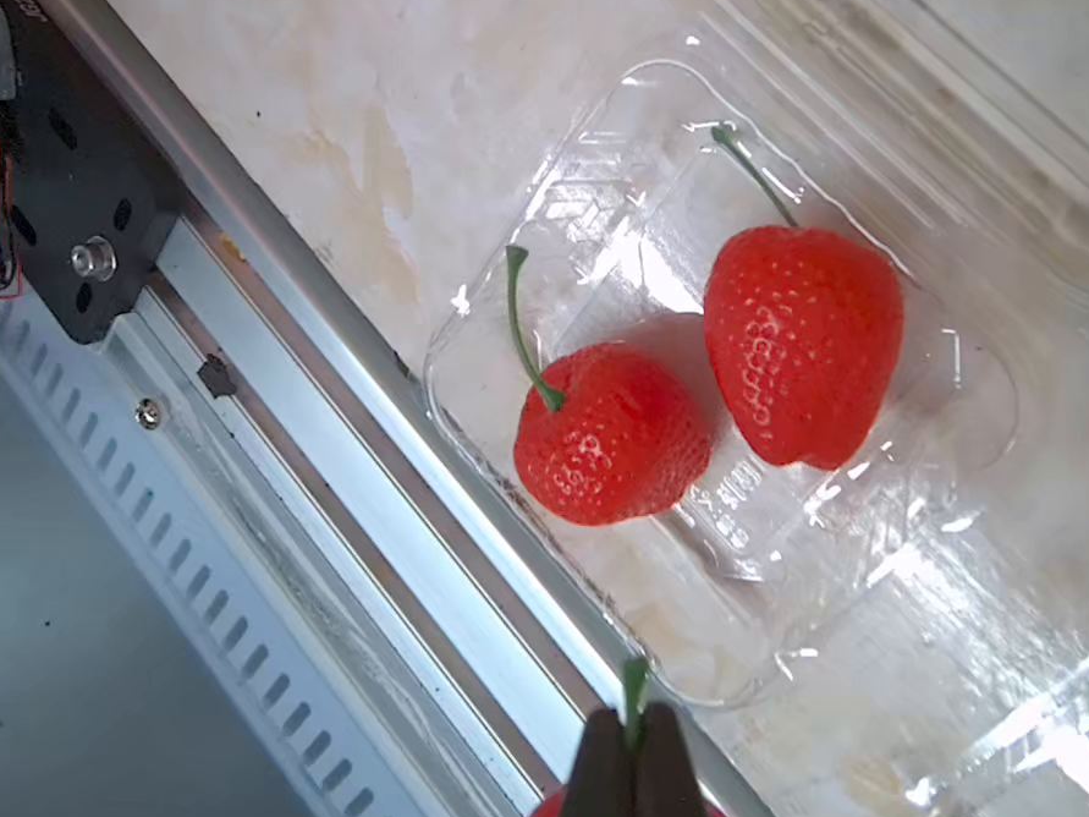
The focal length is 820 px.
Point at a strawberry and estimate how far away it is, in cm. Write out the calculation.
Location: (799, 286)
Edge pixels: (704, 294), (903, 306)
Apparent span = sqrt((903 - 704)^2 + (306 - 294)^2) = 199 px
True span ≈ 3.7 cm
Distance from the camera = focal length * true span / apparent span = 820 * 3.7 / 199 = 15.2 cm
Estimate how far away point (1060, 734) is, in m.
0.174
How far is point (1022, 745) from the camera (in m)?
0.177
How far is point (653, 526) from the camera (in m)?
0.205
